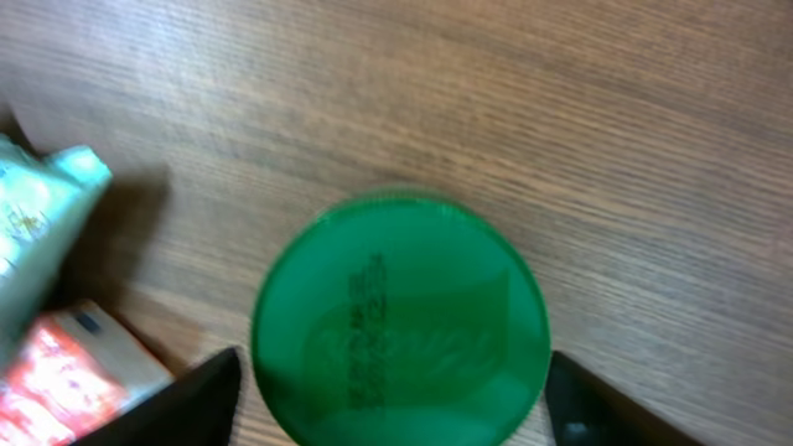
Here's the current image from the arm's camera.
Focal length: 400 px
the packet at (53, 186) forward separation from the fingertips along the gripper's axis = 6 cm.
alignment offset from the tool axis to the packet at (53, 186) = 12 cm left; 2 cm up.
